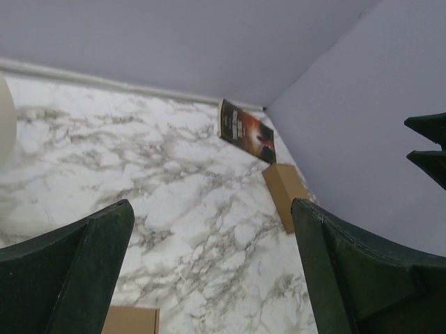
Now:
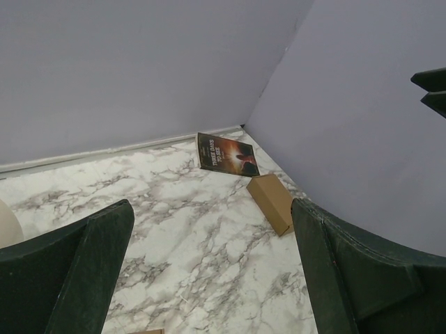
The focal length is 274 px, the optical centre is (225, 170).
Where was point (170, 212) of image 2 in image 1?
[181, 175]
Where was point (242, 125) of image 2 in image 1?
[264, 108]
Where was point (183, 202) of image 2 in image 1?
[197, 167]
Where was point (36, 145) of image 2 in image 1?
[43, 47]
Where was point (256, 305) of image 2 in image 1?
[256, 302]
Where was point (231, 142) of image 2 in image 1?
[254, 121]
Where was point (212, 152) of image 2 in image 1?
[234, 125]
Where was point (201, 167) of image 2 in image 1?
[221, 136]
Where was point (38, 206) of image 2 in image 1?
[30, 121]
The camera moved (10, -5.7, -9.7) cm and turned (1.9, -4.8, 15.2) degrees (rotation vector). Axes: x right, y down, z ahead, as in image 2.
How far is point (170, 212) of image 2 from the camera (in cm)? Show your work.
Same point in image 1: (181, 175)
Lens distortion: small
Corrected for the turn = (181, 175) rotated by (-1.9, 4.8, -15.2) degrees = (208, 192)
Disparity in x = 208 - 170 = 38 px
Pixels from centre = 208 - 225 = -17 px
Depth = (focal length × move right - pixels from centre × move ahead) / disparity = (274 × 10 - (-17) × (-9.7)) / 38 = (2740 - 164.9) / 38 = 2575.1 / 38 = 67.8 cm
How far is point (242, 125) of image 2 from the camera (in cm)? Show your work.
Same point in image 1: (264, 108)
Lens distortion: small
Corrected for the turn = (264, 108) rotated by (-1.9, 4.8, -15.2) degrees = (270, 106)
Disparity in x = 270 - 242 = 28 px
Pixels from centre = 270 - 225 = 45 px
Depth = (focal length × move right - pixels from centre × move ahead) / disparity = (274 × 10 - 45 × (-9.7)) / 28 = (2740 - (-436.5)) / 28 = 3176.5 / 28 = 113.4 cm
